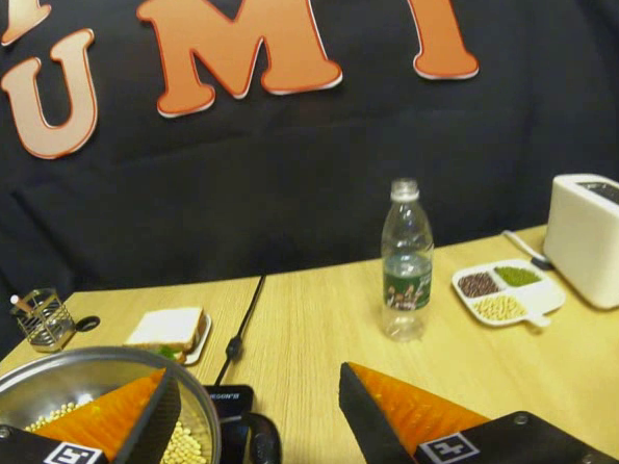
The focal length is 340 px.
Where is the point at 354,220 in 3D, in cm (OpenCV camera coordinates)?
(9.7, -2.9, 71.2)

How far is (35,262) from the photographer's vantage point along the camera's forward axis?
71.6 cm

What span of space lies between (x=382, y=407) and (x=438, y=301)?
42.7 centimetres

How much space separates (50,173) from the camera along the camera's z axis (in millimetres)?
611

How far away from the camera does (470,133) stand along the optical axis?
65.3 cm

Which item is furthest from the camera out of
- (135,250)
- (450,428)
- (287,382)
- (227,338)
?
(135,250)

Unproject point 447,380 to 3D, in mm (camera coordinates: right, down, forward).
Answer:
(171, 195, 333)

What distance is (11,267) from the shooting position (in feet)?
2.212

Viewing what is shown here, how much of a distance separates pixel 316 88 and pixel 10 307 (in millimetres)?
1061

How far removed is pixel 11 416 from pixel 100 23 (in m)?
0.826

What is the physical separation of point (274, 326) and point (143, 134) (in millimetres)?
502

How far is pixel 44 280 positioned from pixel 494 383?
1.082 metres

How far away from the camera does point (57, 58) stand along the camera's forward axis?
0.497 m

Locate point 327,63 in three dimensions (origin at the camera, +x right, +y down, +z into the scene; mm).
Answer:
(48, -371, 577)

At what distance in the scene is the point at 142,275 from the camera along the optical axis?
735 mm

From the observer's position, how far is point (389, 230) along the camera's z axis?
0.385 m

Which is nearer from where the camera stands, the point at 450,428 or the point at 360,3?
the point at 450,428

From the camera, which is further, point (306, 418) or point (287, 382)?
point (287, 382)

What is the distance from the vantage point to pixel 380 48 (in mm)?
571

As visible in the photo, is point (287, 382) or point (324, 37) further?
point (324, 37)

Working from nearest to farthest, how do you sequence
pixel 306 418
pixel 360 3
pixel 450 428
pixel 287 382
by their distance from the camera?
pixel 450 428, pixel 306 418, pixel 287 382, pixel 360 3

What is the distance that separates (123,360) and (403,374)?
12.37 inches

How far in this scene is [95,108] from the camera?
56.3cm
